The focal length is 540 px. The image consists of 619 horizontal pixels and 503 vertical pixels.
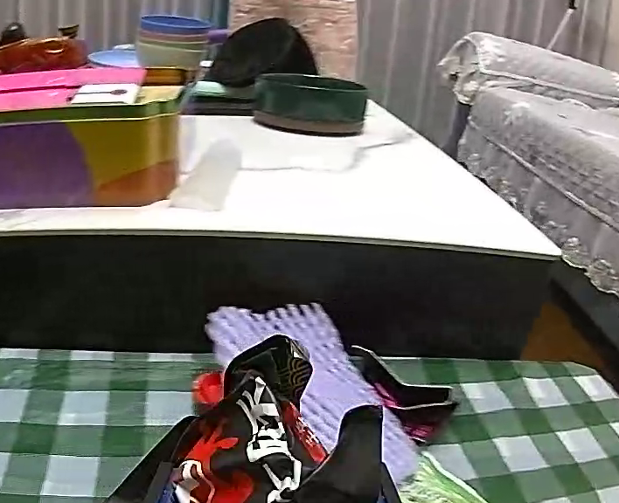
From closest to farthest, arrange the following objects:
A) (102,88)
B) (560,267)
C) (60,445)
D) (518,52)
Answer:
(60,445)
(102,88)
(560,267)
(518,52)

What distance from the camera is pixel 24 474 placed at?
0.257 metres

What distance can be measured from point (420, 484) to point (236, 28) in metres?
0.756

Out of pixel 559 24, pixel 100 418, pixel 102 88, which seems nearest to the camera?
pixel 100 418

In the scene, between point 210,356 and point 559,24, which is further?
point 559,24

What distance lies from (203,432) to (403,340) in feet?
0.998

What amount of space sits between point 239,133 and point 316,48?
12.82 inches

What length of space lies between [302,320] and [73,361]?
16.5cm

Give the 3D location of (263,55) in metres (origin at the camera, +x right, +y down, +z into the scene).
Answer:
(-0.060, -0.275, 0.714)

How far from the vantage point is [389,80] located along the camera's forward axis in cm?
215.4

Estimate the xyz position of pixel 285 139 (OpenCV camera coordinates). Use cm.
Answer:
(-2.5, -12.5, 58.8)

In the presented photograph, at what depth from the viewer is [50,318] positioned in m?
0.349

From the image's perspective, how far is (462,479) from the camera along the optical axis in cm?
29.8

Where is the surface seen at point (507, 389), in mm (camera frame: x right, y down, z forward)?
(153, 101, 383)

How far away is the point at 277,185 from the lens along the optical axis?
0.433 metres

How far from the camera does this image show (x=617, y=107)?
5.676 ft

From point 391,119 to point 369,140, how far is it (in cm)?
17.6

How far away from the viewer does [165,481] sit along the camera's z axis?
0.097 m

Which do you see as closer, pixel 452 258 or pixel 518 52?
pixel 452 258

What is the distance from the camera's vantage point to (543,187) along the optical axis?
4.083ft

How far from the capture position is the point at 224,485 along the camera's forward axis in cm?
9.9

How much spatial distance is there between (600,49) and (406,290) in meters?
2.356

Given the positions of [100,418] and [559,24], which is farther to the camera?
[559,24]
